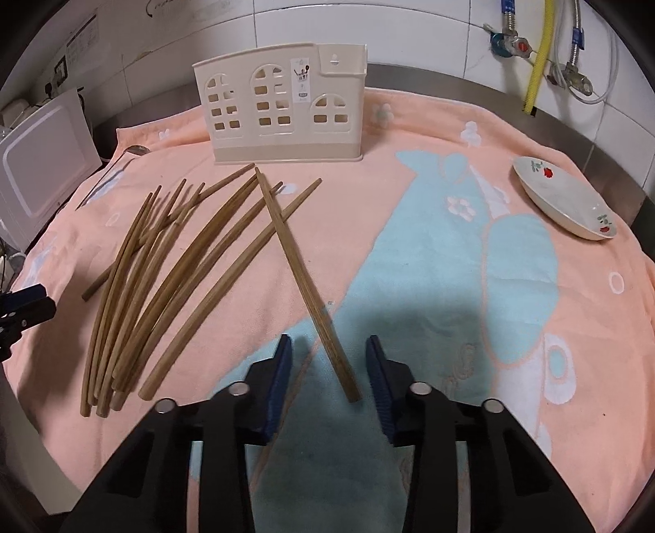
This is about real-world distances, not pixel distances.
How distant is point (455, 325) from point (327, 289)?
84 mm

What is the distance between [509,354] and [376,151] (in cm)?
27.8

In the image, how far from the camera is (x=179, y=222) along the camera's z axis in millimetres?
203

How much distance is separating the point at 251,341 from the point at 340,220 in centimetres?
11.9

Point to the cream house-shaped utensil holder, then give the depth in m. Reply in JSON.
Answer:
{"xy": [283, 119], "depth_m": 0.234}

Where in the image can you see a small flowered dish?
(569, 197)

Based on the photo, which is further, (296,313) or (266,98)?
(266,98)

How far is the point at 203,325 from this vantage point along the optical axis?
0.144 m

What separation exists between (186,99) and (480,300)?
0.528 m

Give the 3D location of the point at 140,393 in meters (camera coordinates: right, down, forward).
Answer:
(-0.112, 0.069, 0.109)

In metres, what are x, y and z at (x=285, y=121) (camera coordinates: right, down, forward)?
(-0.045, -0.173, 0.237)

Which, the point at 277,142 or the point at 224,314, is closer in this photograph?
the point at 224,314

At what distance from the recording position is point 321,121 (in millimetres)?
236

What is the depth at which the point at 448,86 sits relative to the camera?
0.265 meters

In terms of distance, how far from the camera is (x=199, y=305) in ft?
0.488

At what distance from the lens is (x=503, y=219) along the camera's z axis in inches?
8.21

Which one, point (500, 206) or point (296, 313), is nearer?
point (296, 313)

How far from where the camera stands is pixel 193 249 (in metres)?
0.179

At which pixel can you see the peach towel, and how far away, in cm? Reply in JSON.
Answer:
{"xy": [450, 172], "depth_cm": 26.5}

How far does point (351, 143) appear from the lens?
25.6 centimetres
